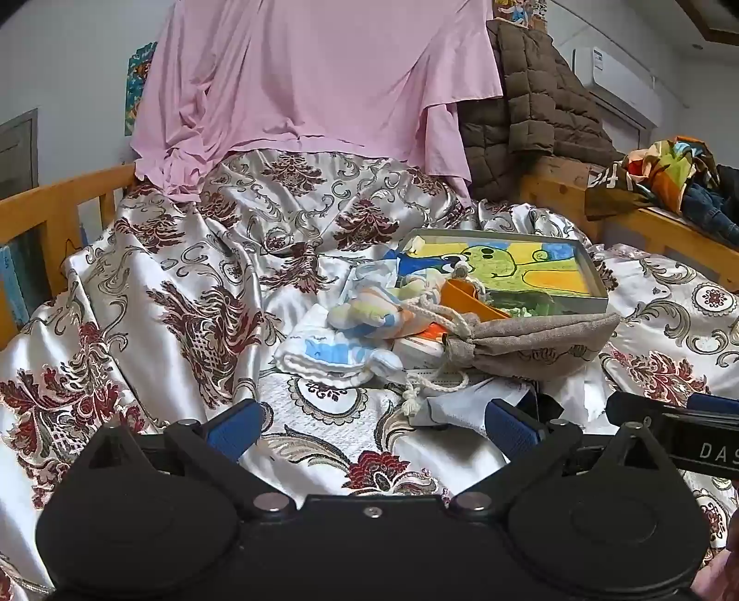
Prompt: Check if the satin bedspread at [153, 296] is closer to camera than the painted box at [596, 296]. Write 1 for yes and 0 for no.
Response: 1

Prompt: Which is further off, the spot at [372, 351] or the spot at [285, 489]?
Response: The spot at [372, 351]

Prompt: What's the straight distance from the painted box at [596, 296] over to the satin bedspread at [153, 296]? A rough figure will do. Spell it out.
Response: Fifty-nine centimetres

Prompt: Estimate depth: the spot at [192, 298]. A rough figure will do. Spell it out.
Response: Thirty-six centimetres

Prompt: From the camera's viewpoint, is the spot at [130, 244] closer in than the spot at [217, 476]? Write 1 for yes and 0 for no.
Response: 0

